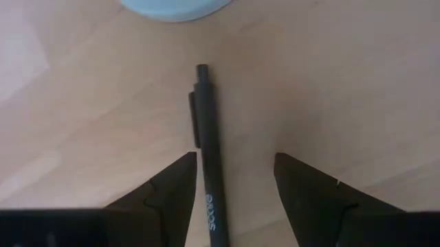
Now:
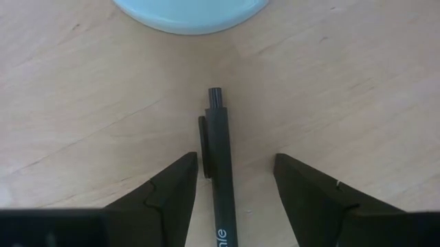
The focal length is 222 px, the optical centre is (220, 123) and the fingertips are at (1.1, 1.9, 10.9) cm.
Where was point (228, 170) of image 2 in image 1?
[216, 141]
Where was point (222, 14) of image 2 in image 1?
out of view
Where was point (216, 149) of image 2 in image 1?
[205, 123]
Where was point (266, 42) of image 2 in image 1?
[254, 17]
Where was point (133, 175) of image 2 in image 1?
[144, 150]
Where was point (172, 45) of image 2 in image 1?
[169, 32]
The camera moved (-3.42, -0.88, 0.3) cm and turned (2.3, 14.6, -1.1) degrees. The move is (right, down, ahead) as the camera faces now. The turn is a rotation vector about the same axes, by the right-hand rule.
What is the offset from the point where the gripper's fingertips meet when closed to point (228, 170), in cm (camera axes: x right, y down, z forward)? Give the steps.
Match in image 1: (216, 141)
Lens distortion: small
Without the rotation = (216, 141) rotated by (-2.3, -14.6, 1.1) degrees = (157, 150)
Shift in x = 157 - 228 = -71 px
Pixels from centre = 157 - 220 = -63 px
Depth = (focal length × move right - pixels from centre × move ahead) / shift = (222 × (-3.42) - (-63) × 0.3) / (-71) = (-759.24 - (-18.9)) / (-71) = -740.34 / (-71) = 10.4 cm
Right of the camera = (x - centre x) × depth / focal length = (228 - 220) × 10.4 / 222 = 0.4 cm
Down from the camera = (y - centre y) × depth / focal length = (170 - 123) × 10.4 / 222 = 2.2 cm
Offset = (right, down, depth) - fingertips = (0.4, 2.2, 10.4) - (1.1, 1.9, 10.9) = (-0.7, 0.3, -0.5) cm
Between the fingers? yes
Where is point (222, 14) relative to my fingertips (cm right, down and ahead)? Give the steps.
Match in image 1: out of view, so can't triangulate
Depth ≈ 10.1 cm
Right of the camera = (x - centre x) × depth / focal length = (222 - 220) × 10.1 / 222 = 0.1 cm
Down from the camera = (y - centre y) × depth / focal length = (14 - 123) × 10.1 / 222 = -5.0 cm
Offset = (right, down, depth) - fingertips = (0.1, -5.0, 10.1) - (1.1, 1.9, 10.9) = (-1.0, -6.9, -0.8) cm
Between the fingers? no
